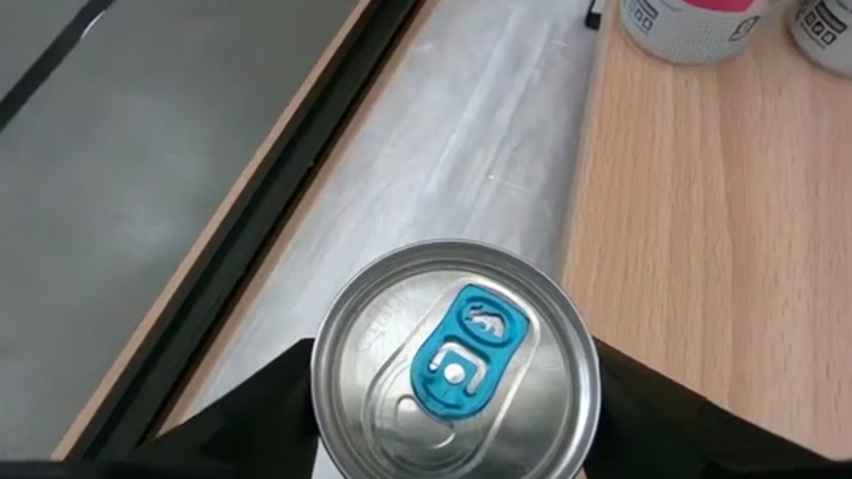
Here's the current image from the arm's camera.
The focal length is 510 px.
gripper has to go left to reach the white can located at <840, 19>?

No

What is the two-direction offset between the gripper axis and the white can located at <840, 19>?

Right 16.0 centimeters, up 7.9 centimeters

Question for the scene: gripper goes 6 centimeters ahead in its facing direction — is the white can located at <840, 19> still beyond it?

Yes

